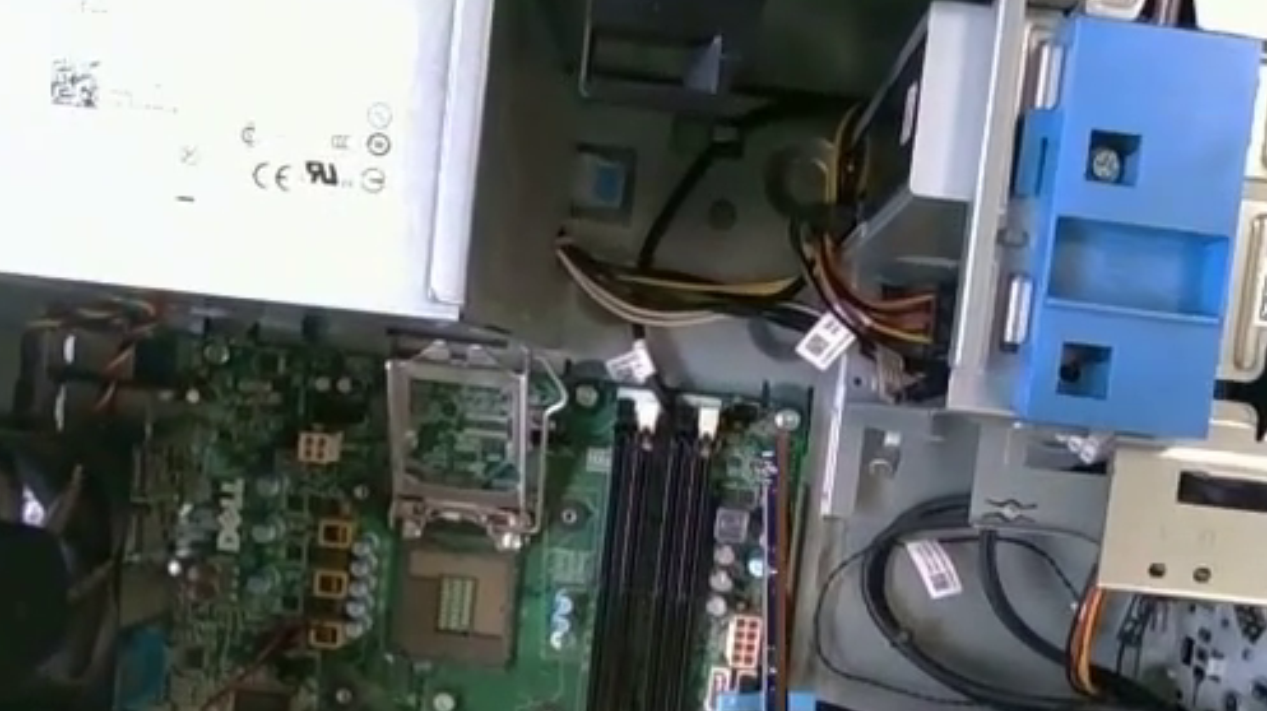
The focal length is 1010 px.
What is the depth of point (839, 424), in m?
0.36
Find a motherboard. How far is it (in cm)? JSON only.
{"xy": [475, 577], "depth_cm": 36.0}
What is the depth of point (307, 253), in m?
0.21
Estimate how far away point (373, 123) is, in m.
0.21
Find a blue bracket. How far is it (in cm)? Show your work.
Pixel: (1130, 166)
Opposite edges: (1096, 428), (1150, 27)
Size in the image = √((1150 − 1096)² + (428 − 27)²) = 405 px
Physical size ≈ 8.1 cm
Distance = focal length × physical size / size in the image = 1010 × 8.1 / 405 = 20.2 cm
